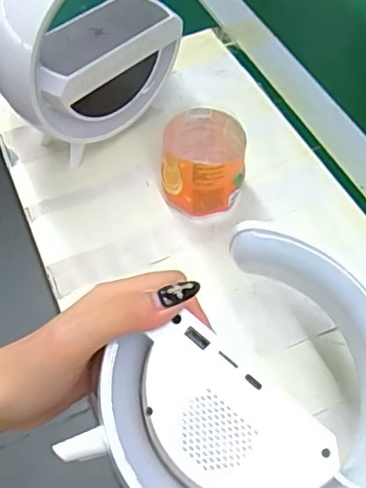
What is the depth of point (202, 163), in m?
0.387
